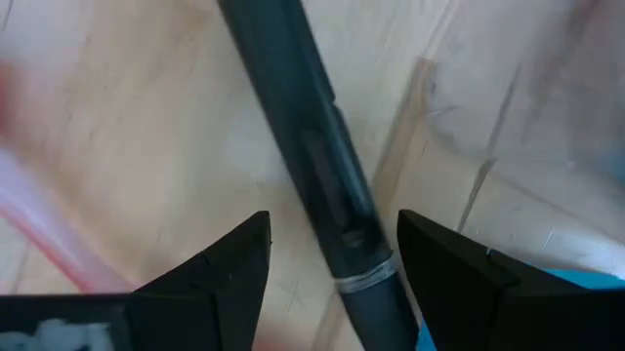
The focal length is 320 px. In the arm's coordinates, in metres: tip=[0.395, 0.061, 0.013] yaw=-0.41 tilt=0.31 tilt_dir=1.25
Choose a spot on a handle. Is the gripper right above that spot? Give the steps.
Handle: at (312, 185)
Going straight down, the gripper lands at: (338, 219)
Offset right in the picture: about -0.010 m
Offset up in the picture: about 0.014 m
Picture right, in the arm's axes = (cos(yaw), sin(yaw)) = (cos(-0.41), sin(-0.41)) = (0.917, -0.399)
Picture up, in the arm's axes = (-sin(yaw), cos(yaw)) = (0.399, 0.917)
Move = offset right * picture right + offset up * picture up = -0.010 * (0.917, -0.399) + 0.014 * (0.399, 0.917) = (-0.004, 0.017) m
Goal = tip + move = (0.395, 0.061) + (-0.004, 0.017) = (0.391, 0.078) m
Distance to move = sqrt((-0.004)^2 + 0.017^2) = 0.017 m
Lined up (within 0.02 m)? 0.017 < 0.02, so yes
